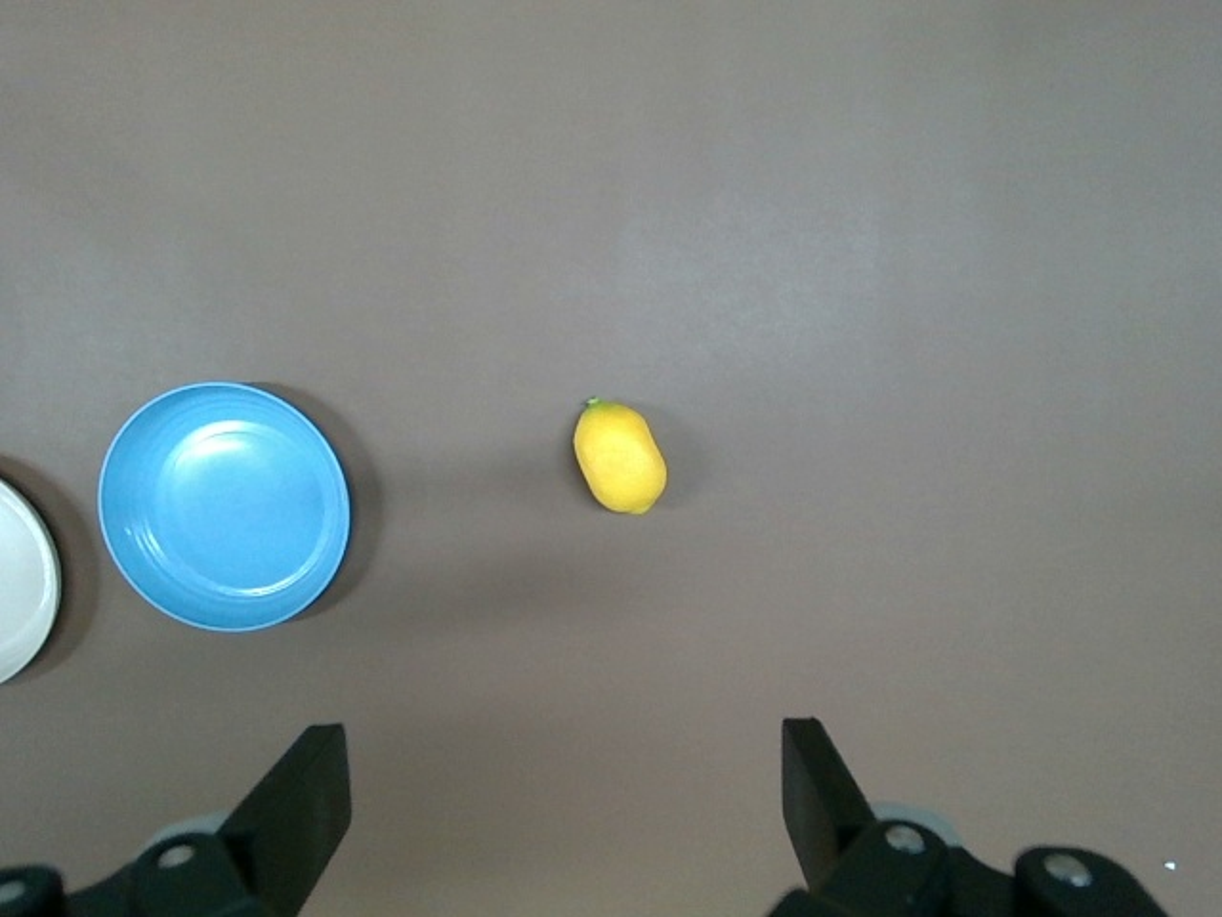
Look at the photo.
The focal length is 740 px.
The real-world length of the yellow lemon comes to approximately nine centimetres.
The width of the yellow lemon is six centimetres.
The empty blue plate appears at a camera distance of fifty-nine centimetres.
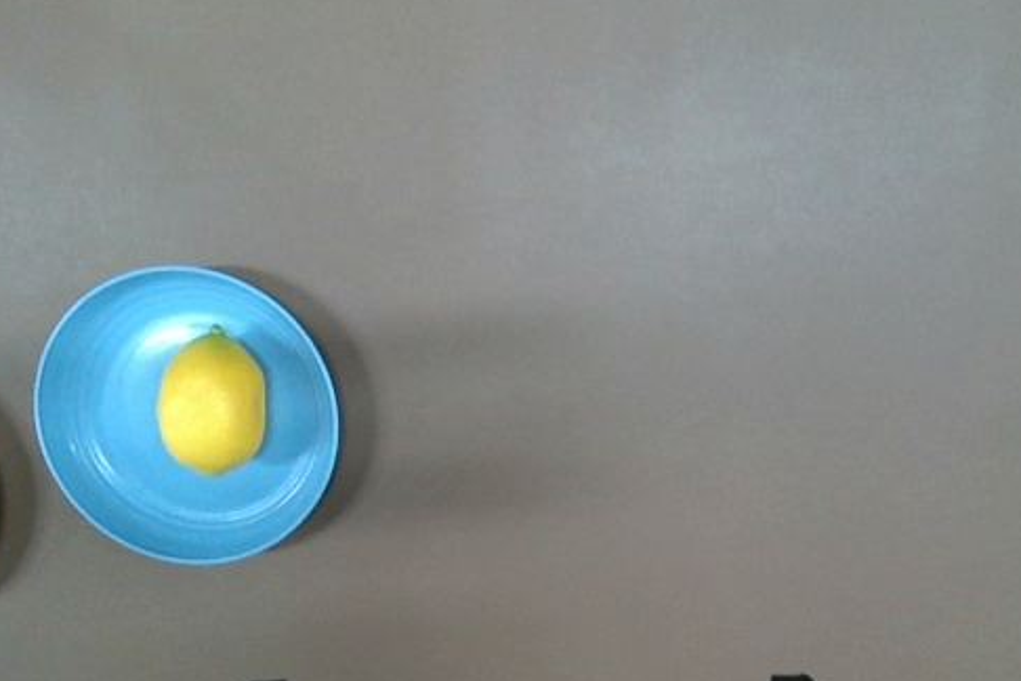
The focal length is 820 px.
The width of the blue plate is twenty centimetres.
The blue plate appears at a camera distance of fifty-four centimetres.
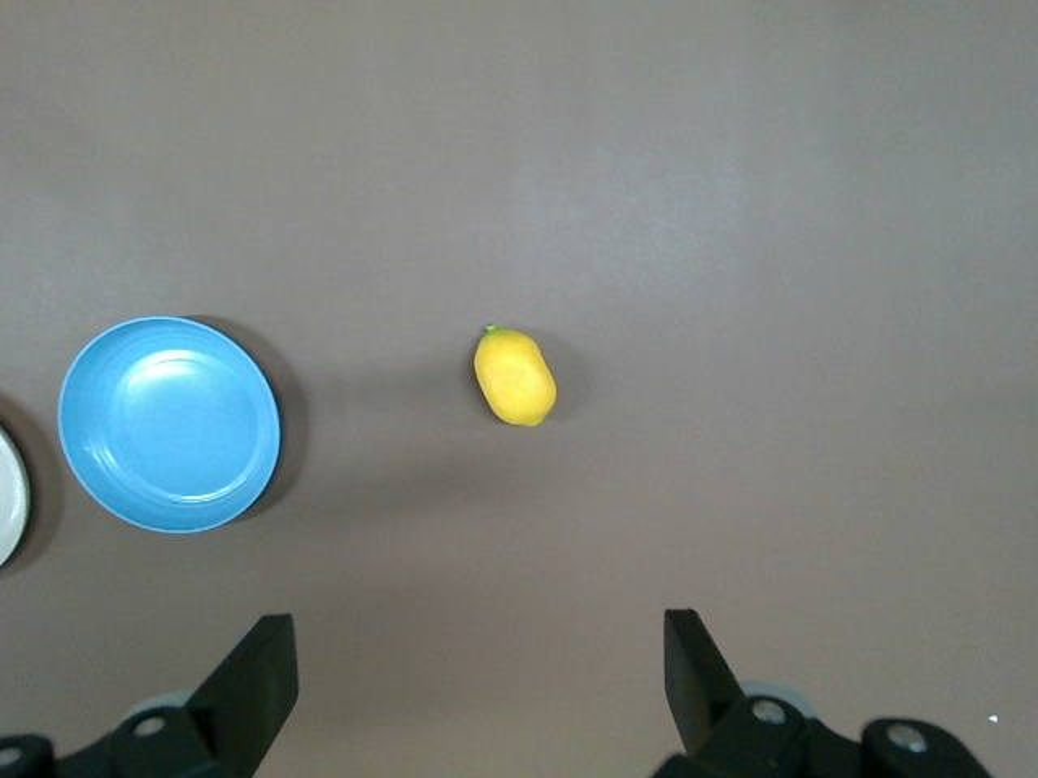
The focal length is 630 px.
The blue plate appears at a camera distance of fifty-seven centimetres.
